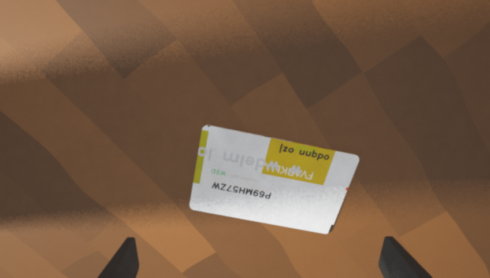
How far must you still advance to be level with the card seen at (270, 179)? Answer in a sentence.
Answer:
The along-axis distance from the fingertips to the card seen at (270, 179) works out to 1.8 inches.
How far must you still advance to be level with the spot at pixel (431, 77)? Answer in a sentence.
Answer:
The along-axis distance from the fingertips to the spot at pixel (431, 77) works out to 1.7 inches.
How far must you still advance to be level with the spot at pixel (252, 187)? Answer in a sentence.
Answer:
The along-axis distance from the fingertips to the spot at pixel (252, 187) works out to 1.8 inches.
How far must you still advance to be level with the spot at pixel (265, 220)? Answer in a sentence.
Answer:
The along-axis distance from the fingertips to the spot at pixel (265, 220) works out to 1.8 inches.
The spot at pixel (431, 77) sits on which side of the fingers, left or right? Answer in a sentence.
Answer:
To center on the spot at pixel (431, 77), the arm must translate right.
